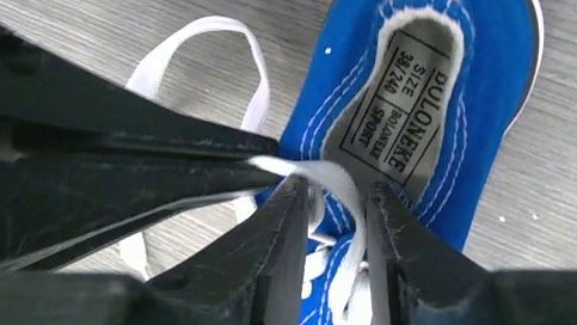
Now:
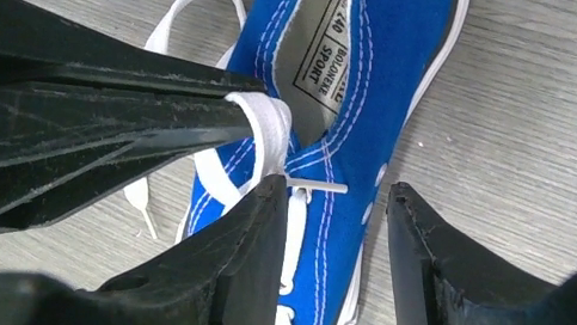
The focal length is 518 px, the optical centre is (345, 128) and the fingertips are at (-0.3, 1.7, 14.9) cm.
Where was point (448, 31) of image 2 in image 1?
[523, 101]
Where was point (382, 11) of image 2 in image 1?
[479, 96]
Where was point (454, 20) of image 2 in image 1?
[529, 88]
